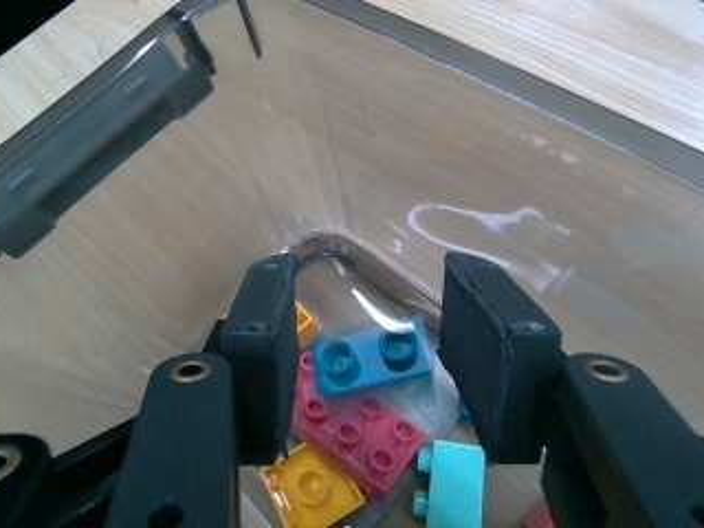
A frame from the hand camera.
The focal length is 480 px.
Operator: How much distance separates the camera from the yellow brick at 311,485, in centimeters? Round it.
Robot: 19
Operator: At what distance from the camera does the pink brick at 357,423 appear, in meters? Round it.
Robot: 0.19
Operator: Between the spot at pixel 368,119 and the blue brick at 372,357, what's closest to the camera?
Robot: blue brick at 372,357
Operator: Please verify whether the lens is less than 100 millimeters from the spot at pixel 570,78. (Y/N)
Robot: N
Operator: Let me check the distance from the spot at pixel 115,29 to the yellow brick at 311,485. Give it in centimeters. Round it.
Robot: 36
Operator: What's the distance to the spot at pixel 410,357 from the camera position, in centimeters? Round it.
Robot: 20
